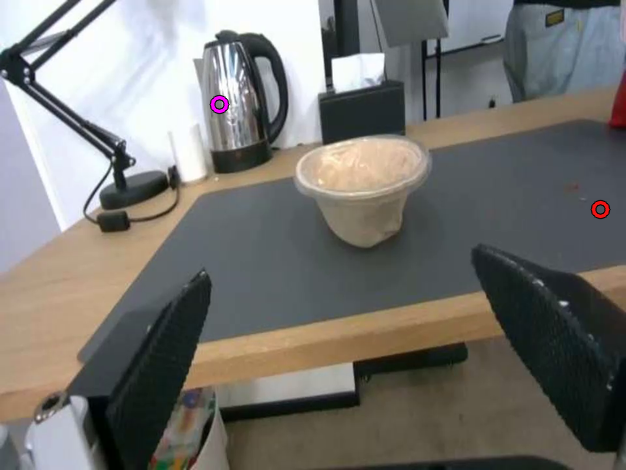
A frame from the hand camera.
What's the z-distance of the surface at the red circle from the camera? 0.328 m or so.
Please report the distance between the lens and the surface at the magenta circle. Somewhere near 0.697 m.
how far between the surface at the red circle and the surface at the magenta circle It's about 0.658 m.
